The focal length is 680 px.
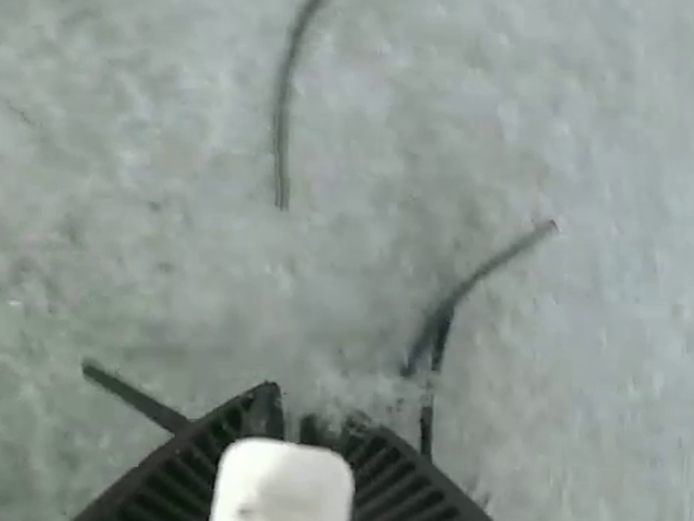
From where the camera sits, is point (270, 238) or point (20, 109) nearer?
point (20, 109)

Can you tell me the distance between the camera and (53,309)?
23.5 cm

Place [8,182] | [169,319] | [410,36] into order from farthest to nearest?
[410,36]
[169,319]
[8,182]

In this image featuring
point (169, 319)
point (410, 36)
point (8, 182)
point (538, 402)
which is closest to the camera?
point (8, 182)

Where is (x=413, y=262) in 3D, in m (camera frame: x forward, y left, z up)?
(0.301, -0.029, -0.001)

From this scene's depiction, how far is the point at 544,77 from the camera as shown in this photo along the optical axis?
32.5 centimetres

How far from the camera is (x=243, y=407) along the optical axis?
4.47 inches

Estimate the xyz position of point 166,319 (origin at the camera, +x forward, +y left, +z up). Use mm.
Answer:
(254, 68, -22)

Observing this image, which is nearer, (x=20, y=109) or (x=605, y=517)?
(x=20, y=109)

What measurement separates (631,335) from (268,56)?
0.24 meters

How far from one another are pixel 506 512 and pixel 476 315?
0.11 m

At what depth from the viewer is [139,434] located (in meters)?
0.25

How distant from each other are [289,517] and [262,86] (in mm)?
197

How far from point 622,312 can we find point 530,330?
0.207ft

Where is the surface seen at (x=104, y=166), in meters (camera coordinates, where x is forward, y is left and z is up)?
(0.240, 0.085, 0.033)

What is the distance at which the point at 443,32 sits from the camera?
0.30 metres

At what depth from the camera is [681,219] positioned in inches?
14.78

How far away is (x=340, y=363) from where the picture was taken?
0.29 metres

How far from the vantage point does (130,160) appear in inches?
9.58

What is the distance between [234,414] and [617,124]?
0.978 feet

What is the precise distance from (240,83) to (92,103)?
0.05m

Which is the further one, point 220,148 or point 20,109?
point 220,148

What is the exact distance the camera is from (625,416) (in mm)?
371
